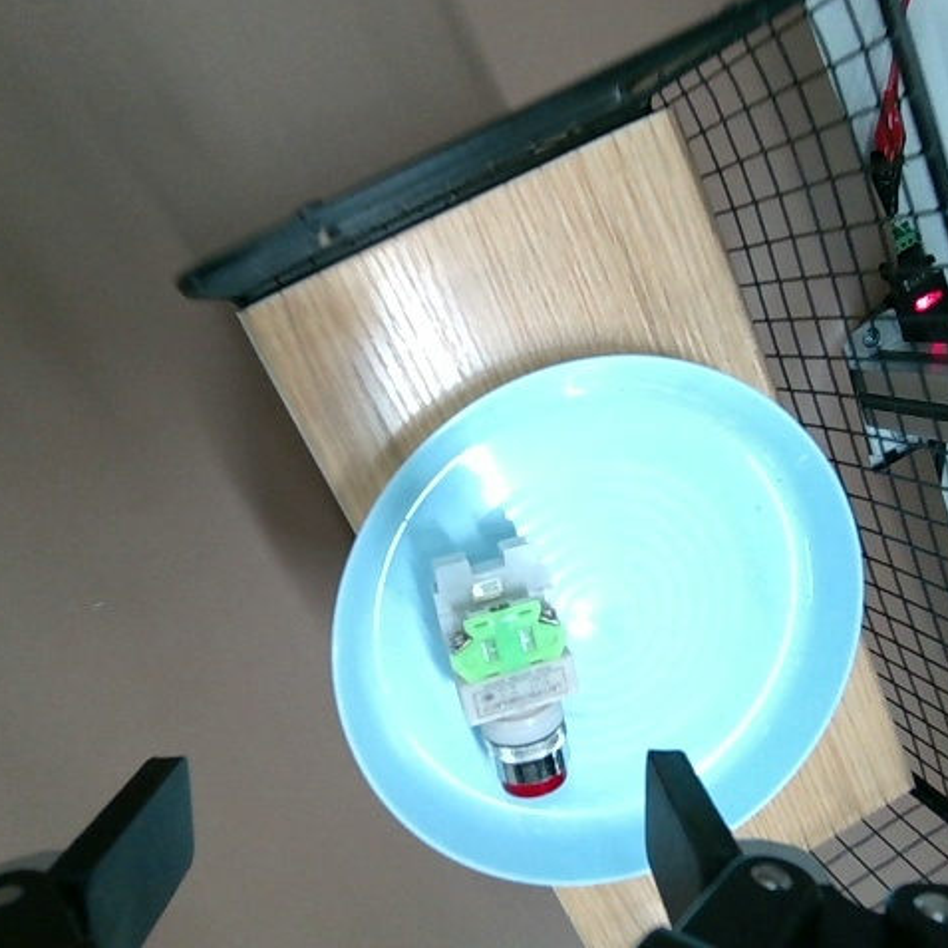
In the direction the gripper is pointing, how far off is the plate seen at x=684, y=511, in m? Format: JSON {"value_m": 0.112}
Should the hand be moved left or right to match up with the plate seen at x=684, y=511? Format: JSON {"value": "right"}
